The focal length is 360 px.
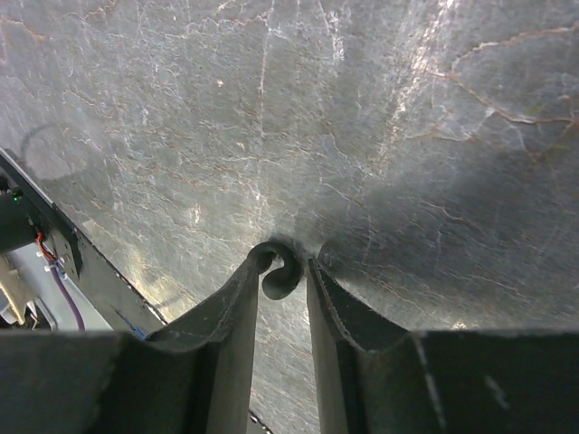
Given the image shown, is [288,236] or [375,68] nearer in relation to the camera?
[375,68]

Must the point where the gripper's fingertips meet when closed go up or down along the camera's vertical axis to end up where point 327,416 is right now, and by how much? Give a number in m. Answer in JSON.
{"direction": "down", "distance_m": 0.028}

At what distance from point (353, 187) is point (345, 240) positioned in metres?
0.023

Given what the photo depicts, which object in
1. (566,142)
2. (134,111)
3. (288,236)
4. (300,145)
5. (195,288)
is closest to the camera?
(566,142)

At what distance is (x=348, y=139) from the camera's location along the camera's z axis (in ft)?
0.383

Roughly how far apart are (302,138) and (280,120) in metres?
0.012

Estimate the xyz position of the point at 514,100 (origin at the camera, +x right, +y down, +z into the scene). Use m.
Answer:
(0.054, -0.028, 0.084)

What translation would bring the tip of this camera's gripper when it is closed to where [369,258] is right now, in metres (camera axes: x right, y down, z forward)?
(0.032, -0.006, -0.018)

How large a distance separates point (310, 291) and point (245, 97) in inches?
3.10

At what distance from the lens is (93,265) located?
359 mm

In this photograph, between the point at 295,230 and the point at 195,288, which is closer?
the point at 295,230

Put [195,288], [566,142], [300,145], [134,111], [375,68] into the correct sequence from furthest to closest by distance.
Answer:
[195,288] > [134,111] > [300,145] > [375,68] > [566,142]

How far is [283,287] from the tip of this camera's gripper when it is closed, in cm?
1.3

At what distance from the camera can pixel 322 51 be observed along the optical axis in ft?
0.361

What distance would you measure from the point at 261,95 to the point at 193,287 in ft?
0.487

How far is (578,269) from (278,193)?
10.1cm

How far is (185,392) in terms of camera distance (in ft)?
0.169

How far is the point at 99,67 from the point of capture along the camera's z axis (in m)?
0.200

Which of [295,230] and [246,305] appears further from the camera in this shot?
[295,230]

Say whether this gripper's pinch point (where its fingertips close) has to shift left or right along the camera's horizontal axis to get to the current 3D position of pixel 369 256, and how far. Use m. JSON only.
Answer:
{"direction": "right", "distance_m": 0.032}

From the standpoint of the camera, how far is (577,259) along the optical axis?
0.089 metres

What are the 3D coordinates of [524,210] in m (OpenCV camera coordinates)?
(0.062, -0.002, 0.092)

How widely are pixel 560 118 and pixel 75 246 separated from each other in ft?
1.333

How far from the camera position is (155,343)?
0.067 meters

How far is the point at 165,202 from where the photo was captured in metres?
0.214

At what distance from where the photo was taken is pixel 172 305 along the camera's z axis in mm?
272

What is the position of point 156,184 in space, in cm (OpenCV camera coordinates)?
(-7.8, -2.0, 21.1)
